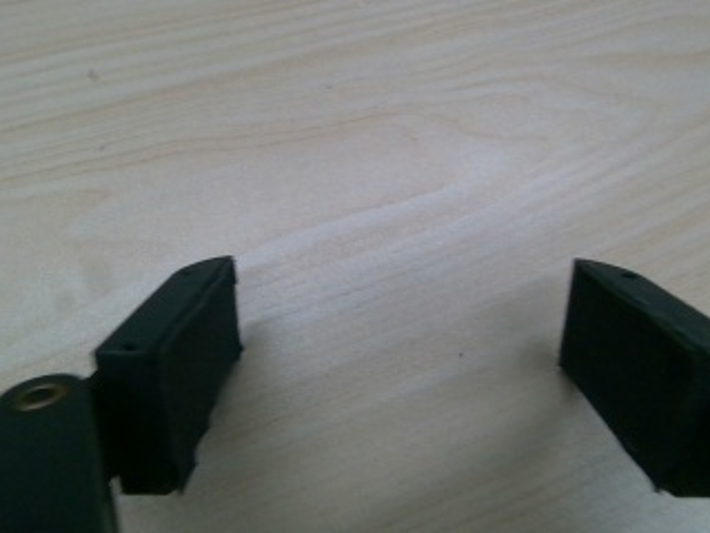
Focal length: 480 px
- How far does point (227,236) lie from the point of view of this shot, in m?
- Approximately 0.118 meters
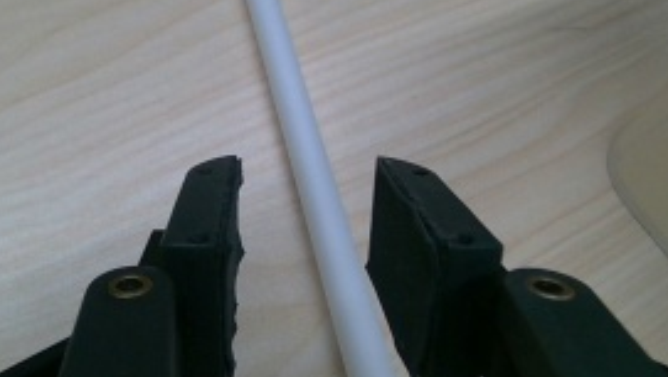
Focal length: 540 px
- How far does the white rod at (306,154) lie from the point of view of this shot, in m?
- Approximately 0.176 meters
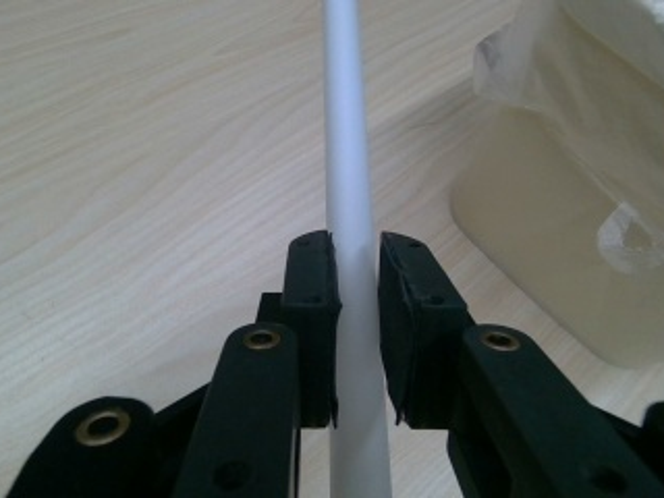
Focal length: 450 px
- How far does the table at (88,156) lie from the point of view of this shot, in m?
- Approximately 0.262 meters
